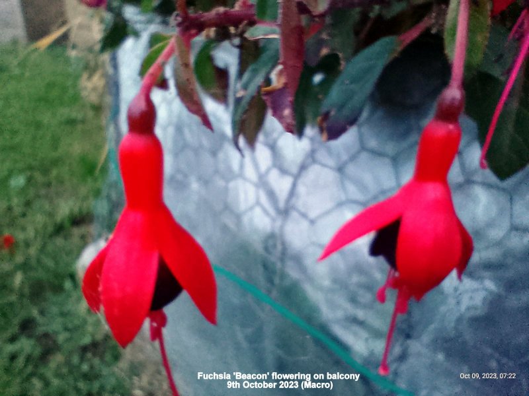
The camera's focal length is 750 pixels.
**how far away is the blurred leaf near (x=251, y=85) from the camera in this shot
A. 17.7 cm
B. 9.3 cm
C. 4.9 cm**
A.

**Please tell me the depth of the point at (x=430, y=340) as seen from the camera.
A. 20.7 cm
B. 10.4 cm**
A.

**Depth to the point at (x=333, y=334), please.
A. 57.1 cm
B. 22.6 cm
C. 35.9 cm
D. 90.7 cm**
B.

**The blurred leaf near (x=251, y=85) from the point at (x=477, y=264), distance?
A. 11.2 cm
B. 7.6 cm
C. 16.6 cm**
B.

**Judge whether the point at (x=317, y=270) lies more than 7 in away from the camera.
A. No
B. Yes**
B.

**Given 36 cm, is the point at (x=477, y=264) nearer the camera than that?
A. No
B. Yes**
B.

